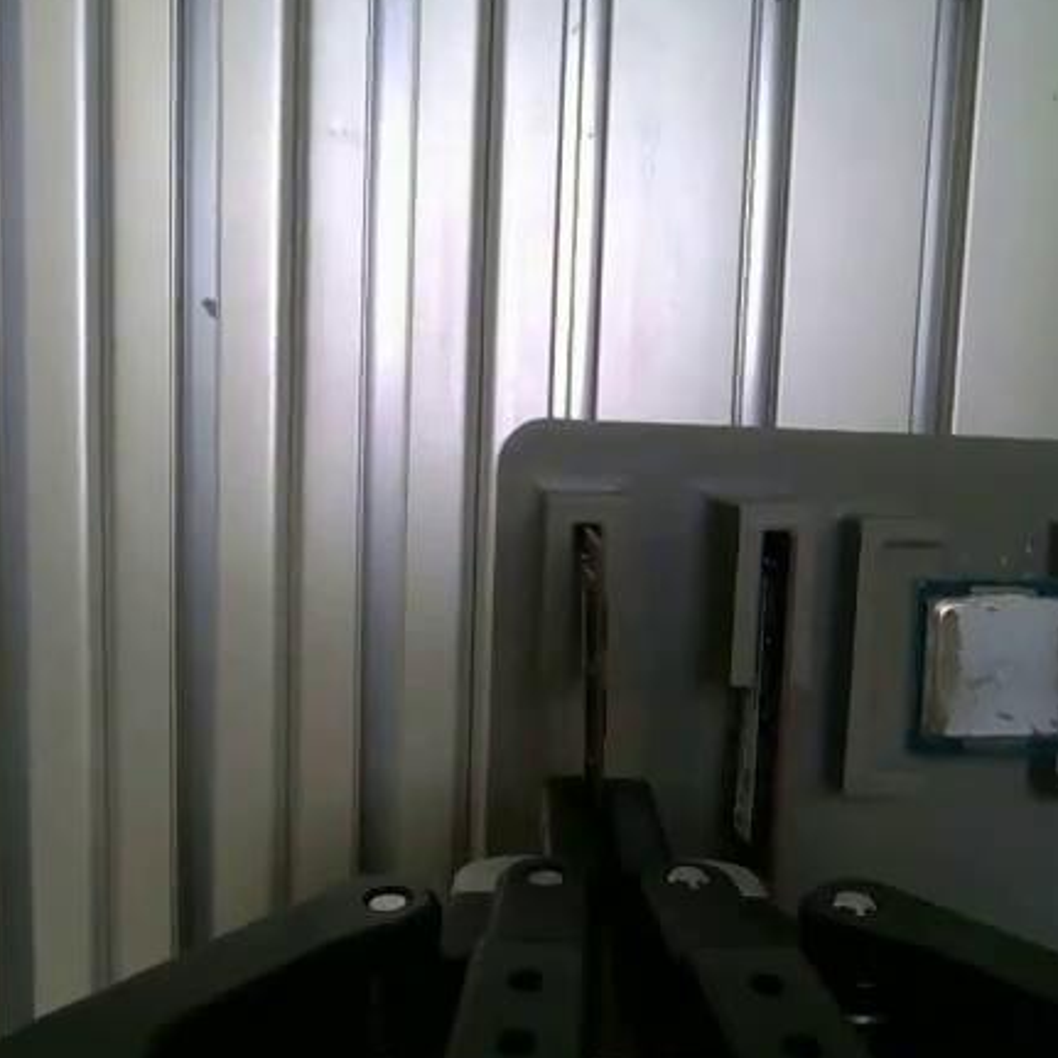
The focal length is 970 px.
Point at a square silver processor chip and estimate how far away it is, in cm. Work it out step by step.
Position in the image: (1000, 668)
Endpoints: (997, 745), (1003, 588)
Apparent span = sqrt((1003 - 997)^2 + (745 - 588)^2) = 157 px
True span ≈ 3.3 cm
Distance from the camera = focal length * true span / apparent span = 970 * 3.3 / 157 = 20.4 cm
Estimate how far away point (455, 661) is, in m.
0.210
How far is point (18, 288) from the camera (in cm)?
19.9
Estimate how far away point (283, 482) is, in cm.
20.5
